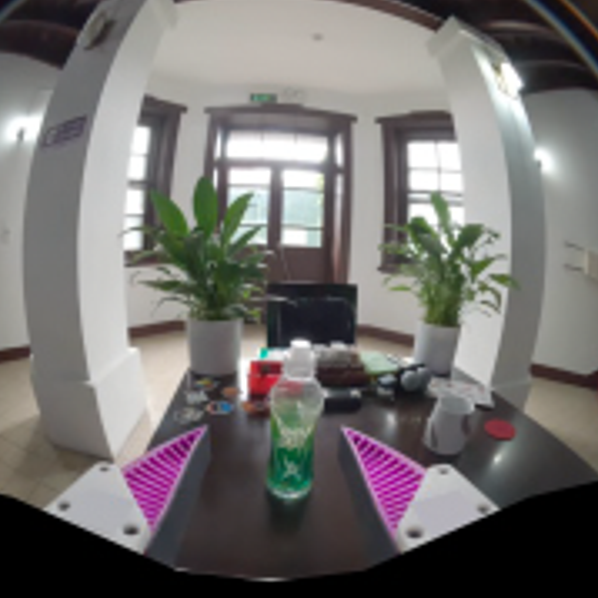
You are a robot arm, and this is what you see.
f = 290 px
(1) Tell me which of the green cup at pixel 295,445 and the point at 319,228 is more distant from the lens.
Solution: The point at 319,228
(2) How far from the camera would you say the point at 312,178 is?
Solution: Around 3.84 m
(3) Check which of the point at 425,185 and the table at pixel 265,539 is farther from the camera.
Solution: The point at 425,185
